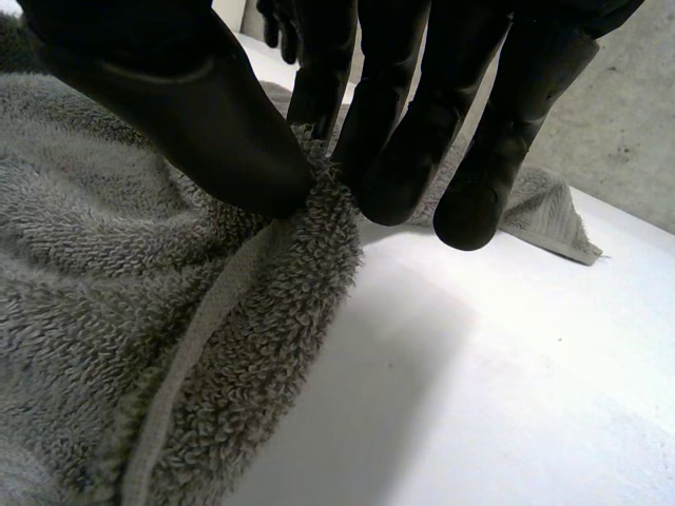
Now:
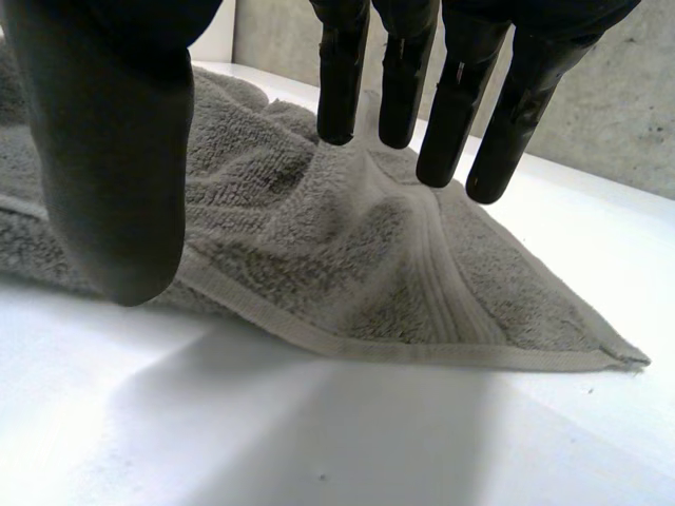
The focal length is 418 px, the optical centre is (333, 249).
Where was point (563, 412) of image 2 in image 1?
[542, 351]
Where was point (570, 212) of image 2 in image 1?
hidden
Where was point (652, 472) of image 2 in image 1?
[597, 392]
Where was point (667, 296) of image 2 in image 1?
[618, 286]
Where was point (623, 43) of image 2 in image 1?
[606, 71]
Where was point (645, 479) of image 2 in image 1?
[593, 395]
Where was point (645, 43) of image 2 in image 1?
[625, 73]
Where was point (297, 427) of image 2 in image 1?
[366, 338]
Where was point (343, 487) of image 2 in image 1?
[403, 376]
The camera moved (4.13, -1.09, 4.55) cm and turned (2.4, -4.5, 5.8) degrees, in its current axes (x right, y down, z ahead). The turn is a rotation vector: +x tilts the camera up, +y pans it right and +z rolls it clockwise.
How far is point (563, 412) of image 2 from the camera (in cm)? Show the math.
In image 1: (542, 351)
Lens distortion: small
With the camera's turn undone = (542, 351) rotated by (-2.4, 4.5, -5.8) degrees = (598, 350)
Disparity in y = 350 − 412 = -62 px
Pixels from centre = 350 − 249 = 101 px
Depth = (focal length × move down − pixels from centre × move ahead) / disparity = (418 × (-1.09) − 101 × 4.55) / (-62) = (-455.62 − 459.55) / (-62) = -915.17 / (-62) = 14.8 cm
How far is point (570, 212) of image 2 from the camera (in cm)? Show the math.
In image 1: hidden, so can't triangulate
Estimated depth ≈ 38.2 cm
